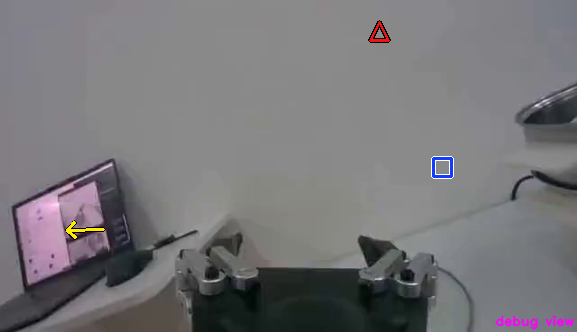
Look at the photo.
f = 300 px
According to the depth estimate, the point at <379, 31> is 0.623m from the camera.
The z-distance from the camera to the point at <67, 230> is 0.775m.
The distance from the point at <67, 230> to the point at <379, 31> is 0.907m.
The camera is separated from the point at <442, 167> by 0.648m.
